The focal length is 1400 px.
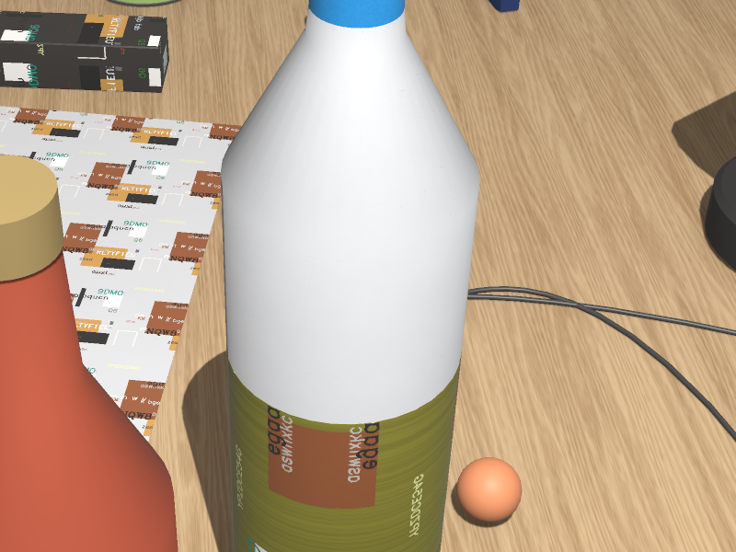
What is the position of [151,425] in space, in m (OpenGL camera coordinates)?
(-0.109, -0.075, -0.703)

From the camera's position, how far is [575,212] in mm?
858

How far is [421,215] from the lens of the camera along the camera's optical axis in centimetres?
44.7

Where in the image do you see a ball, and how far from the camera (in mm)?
[488,489], 642 mm

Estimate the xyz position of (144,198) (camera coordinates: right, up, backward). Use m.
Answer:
(-0.136, 0.047, -0.853)

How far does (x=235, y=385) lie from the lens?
1.679ft

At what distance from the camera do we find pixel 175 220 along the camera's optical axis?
2.744 ft

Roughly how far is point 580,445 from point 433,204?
0.29 m

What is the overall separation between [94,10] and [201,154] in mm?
207

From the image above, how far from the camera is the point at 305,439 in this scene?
0.50 m

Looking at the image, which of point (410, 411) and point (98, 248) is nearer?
point (410, 411)

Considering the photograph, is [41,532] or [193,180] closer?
[41,532]

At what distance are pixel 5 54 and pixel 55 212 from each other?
0.62 metres

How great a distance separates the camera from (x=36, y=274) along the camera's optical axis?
1.141 ft

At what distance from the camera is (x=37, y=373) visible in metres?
0.36

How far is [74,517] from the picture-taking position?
0.38 metres

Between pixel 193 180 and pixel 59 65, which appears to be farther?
pixel 59 65

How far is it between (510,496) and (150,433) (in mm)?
183
